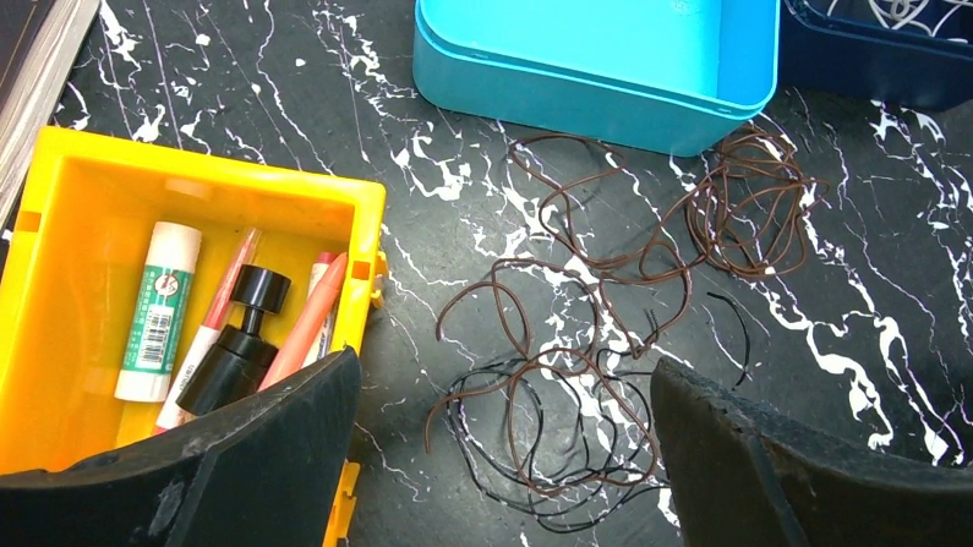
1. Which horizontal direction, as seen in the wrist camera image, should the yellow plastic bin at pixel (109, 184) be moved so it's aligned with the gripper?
Right
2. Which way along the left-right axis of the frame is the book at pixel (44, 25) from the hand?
Left
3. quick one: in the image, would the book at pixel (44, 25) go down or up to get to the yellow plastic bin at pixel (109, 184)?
Down
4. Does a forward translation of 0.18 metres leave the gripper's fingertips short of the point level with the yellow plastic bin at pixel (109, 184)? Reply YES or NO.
NO
